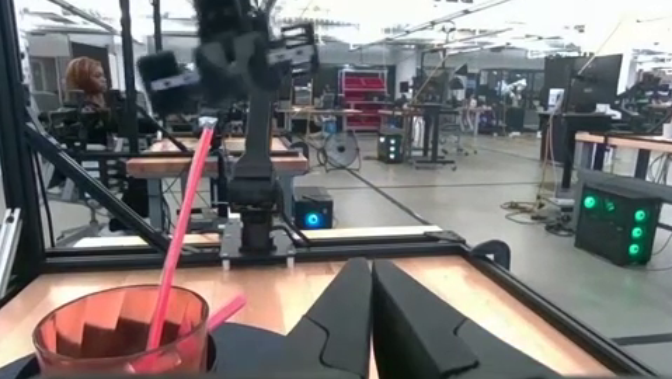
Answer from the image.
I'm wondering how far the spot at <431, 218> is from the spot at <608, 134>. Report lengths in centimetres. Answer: 117
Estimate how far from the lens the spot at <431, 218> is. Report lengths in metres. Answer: 3.07
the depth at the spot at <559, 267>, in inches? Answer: 94
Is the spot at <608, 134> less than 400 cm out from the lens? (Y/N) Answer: Y
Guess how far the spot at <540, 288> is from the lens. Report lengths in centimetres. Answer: 216
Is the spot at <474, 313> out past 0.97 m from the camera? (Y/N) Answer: N
